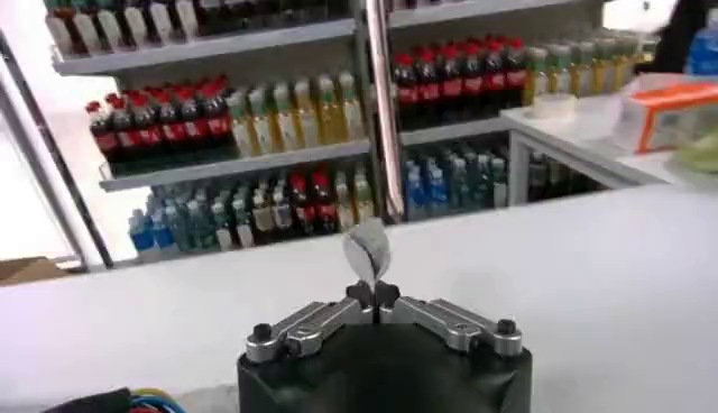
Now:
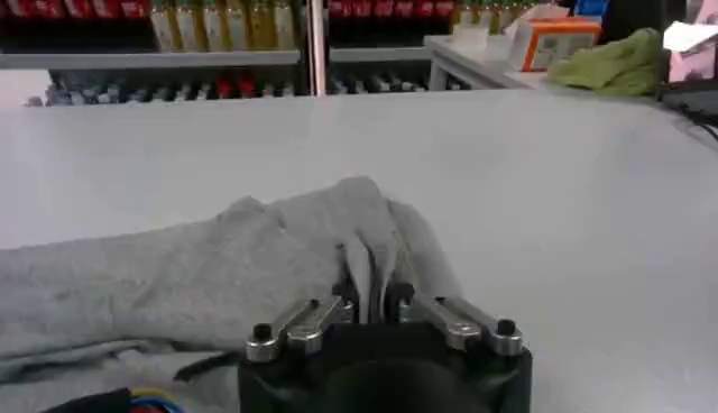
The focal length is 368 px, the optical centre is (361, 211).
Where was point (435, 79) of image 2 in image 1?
[517, 152]
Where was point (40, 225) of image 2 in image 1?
out of view
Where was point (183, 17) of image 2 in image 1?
[260, 124]
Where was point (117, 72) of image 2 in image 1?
[203, 179]
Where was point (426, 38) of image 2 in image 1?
[502, 114]
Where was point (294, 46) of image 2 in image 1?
[364, 136]
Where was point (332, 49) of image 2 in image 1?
[402, 133]
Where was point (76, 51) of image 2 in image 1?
[170, 167]
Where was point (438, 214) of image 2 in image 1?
out of view
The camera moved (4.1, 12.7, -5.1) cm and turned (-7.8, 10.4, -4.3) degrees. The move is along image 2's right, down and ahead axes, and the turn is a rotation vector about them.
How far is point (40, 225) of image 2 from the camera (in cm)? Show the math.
Match in image 1: out of view, so can't triangulate
Depth ~ 27.4 cm
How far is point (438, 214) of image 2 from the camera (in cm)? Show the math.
Match in image 1: out of view, so can't triangulate
Depth ~ 30.6 cm
